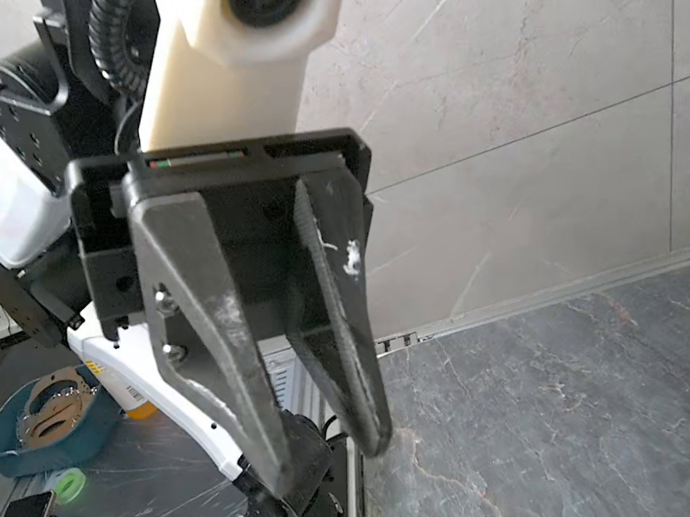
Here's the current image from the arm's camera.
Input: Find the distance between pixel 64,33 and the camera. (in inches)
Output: Seen from the camera, pixel 64,33 lies at a depth of 8.1in.
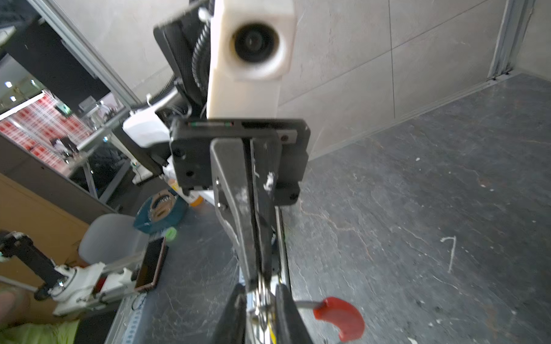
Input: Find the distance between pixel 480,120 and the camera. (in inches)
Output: Seen from the camera, pixel 480,120 lies at a depth of 21.6in.
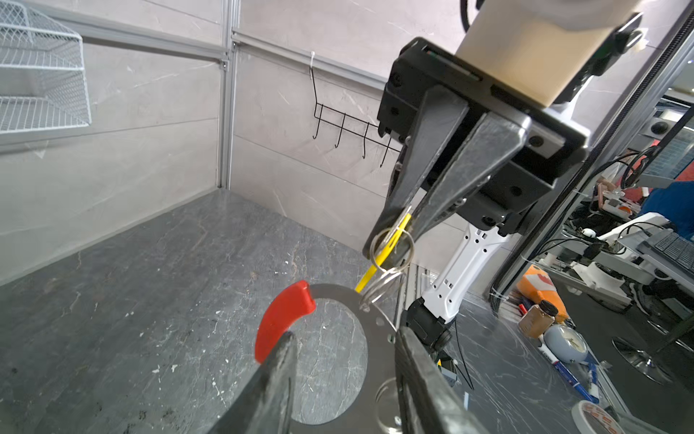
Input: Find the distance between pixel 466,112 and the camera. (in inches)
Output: Seen from the camera, pixel 466,112 lies at a depth of 4.4in.
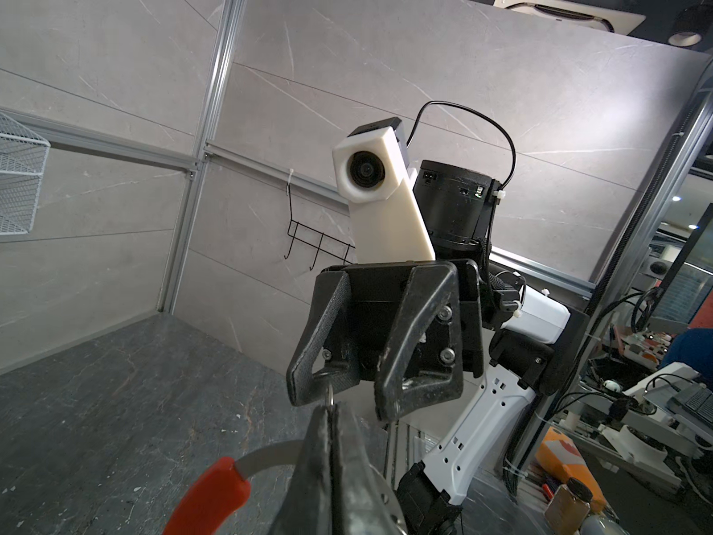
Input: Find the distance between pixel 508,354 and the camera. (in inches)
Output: Seen from the camera, pixel 508,354 lies at a depth of 18.7in.
